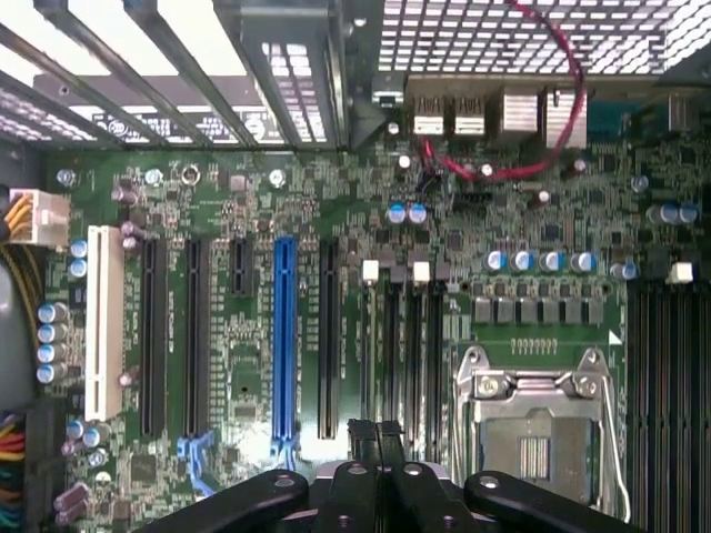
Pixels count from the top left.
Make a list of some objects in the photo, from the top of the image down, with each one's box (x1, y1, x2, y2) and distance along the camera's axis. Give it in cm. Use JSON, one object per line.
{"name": "green computer motherboard", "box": [49, 140, 711, 531], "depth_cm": 20.5}
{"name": "silver blue capacitor", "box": [387, 203, 407, 224], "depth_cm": 19.7}
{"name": "silver blue capacitor", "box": [408, 203, 428, 225], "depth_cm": 19.7}
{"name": "silver blue capacitor", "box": [679, 203, 699, 224], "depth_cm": 19.7}
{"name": "silver blue capacitor", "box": [647, 203, 679, 224], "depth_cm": 19.7}
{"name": "white expansion slot", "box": [84, 225, 124, 421], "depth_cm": 19.3}
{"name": "blue expansion slot", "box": [272, 237, 298, 467], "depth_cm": 20.0}
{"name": "black expansion slot", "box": [229, 237, 254, 296], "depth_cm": 19.8}
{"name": "black expansion slot", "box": [318, 238, 341, 439], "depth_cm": 20.0}
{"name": "black expansion slot", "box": [139, 239, 168, 438], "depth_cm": 20.3}
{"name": "black expansion slot", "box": [183, 239, 211, 436], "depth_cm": 20.4}
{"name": "silver blue capacitor", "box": [70, 239, 88, 259], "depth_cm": 19.8}
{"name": "silver blue capacitor", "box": [69, 259, 88, 279], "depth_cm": 19.7}
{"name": "black expansion slot", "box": [625, 280, 711, 533], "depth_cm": 20.2}
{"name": "black memory slot", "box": [424, 282, 443, 462], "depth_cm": 20.3}
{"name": "black memory slot", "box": [382, 282, 400, 421], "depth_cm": 20.4}
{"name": "black memory slot", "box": [404, 285, 423, 450], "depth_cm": 20.2}
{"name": "silver blue capacitor", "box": [37, 302, 68, 324], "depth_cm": 19.7}
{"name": "silver blue capacitor", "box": [37, 324, 68, 344], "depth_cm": 19.7}
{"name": "silver blue capacitor", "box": [36, 362, 68, 384], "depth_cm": 19.7}

